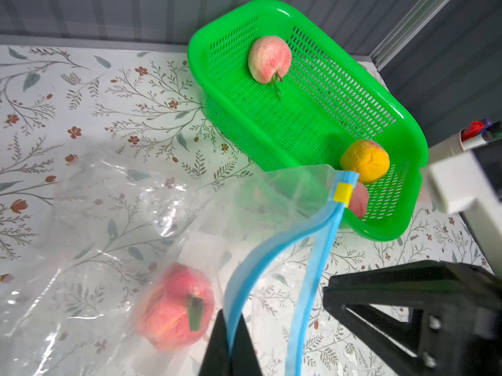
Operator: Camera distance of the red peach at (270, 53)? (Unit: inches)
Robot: 14.4 inches
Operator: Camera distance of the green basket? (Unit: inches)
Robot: 17.0 inches
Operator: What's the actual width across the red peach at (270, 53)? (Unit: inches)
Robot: 2.9 inches
